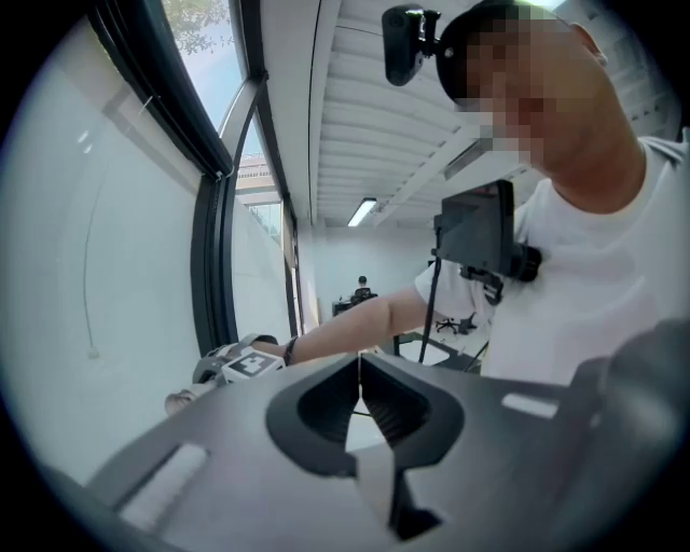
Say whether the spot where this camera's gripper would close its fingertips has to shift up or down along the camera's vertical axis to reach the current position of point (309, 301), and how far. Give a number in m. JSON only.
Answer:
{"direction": "down", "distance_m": 0.396}

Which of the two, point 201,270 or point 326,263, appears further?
point 326,263

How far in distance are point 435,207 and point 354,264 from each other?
2070mm

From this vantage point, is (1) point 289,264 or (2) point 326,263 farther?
(2) point 326,263

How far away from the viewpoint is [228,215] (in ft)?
1.442

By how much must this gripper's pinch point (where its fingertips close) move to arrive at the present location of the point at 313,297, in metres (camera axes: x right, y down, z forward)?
(-0.568, 0.330, 2.479)

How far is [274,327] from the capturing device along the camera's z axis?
3.812ft

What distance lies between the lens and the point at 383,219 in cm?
317.3

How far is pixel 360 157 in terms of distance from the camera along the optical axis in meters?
1.645

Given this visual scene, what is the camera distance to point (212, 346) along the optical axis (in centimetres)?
35.8

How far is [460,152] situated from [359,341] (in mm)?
2136

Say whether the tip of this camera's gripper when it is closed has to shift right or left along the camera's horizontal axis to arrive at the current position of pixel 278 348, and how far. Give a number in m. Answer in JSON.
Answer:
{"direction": "left", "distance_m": 0.131}

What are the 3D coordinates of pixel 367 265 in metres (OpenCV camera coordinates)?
(0.410, -0.165, 3.384)

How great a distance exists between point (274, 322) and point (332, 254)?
2.251m

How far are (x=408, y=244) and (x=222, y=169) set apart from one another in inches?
147.77

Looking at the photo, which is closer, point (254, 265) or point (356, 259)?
point (254, 265)

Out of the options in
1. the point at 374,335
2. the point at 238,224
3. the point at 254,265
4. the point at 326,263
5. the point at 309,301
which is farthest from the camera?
the point at 326,263

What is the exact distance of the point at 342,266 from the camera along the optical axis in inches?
128.73

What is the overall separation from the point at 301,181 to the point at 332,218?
1.580 m

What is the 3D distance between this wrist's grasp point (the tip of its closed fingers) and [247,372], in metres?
0.177

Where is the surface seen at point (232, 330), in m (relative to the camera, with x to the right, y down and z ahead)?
(-0.355, 0.176, 0.424)

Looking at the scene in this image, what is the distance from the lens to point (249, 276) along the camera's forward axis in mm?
806

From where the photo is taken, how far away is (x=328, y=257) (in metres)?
3.248

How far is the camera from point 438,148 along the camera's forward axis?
141.1 centimetres

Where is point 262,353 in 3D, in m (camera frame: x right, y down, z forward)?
(-0.133, 0.125, 0.223)

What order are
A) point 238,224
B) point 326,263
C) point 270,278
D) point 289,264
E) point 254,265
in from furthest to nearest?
1. point 326,263
2. point 289,264
3. point 270,278
4. point 254,265
5. point 238,224

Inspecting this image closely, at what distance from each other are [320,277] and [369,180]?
189.2cm
